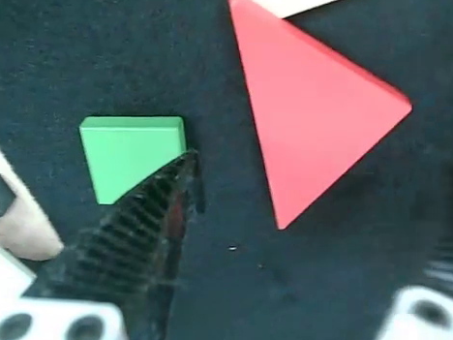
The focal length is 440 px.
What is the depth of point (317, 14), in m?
0.136
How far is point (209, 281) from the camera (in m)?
0.197
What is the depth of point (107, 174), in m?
0.161
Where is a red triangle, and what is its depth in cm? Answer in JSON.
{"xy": [316, 103], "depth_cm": 14.1}
